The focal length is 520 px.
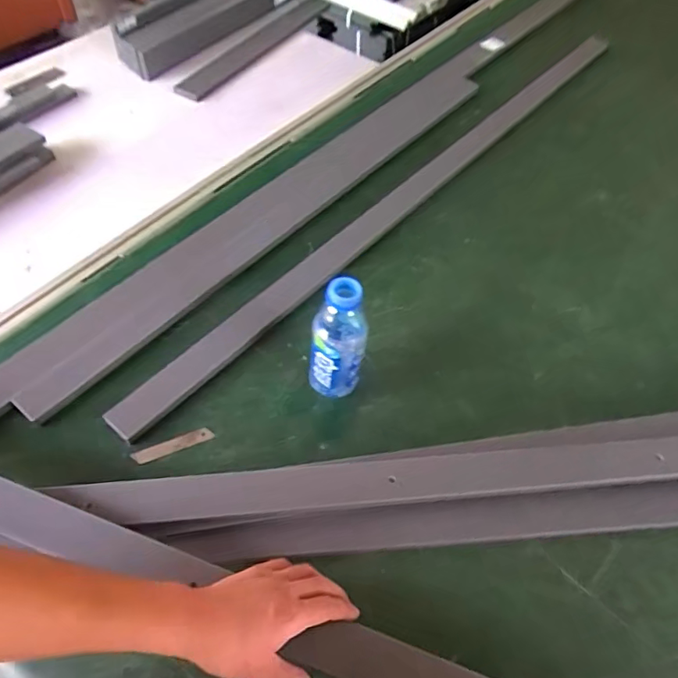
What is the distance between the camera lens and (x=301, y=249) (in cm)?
92.1

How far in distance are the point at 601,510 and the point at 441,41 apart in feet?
4.24

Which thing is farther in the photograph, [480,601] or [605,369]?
[605,369]

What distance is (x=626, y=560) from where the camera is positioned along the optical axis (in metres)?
0.64

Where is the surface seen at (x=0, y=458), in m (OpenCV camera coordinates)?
(-0.432, 0.152, 0.659)

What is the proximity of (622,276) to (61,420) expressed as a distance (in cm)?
95.4

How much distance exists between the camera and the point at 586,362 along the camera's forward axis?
822mm

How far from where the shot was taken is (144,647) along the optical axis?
1.443ft

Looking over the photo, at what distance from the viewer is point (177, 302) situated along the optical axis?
81.6 centimetres

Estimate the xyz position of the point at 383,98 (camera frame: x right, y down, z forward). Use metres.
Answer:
(0.108, -0.578, 1.240)

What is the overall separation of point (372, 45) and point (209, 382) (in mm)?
2218

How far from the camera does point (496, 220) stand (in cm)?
100.7

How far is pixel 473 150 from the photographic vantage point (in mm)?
1119

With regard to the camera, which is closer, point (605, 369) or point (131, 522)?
point (131, 522)

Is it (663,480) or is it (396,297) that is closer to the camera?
(663,480)

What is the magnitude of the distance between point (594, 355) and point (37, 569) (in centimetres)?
78.9

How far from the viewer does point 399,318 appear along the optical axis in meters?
0.85

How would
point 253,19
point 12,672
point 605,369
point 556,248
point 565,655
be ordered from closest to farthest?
1. point 12,672
2. point 565,655
3. point 605,369
4. point 556,248
5. point 253,19

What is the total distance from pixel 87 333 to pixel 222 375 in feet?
0.71

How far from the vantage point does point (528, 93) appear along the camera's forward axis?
1290 millimetres

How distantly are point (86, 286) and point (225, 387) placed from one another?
29.7 cm

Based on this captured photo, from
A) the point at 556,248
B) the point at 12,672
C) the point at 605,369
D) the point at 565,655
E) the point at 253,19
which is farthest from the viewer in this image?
the point at 253,19

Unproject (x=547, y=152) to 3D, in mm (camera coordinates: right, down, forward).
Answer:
(467, -418, 1159)
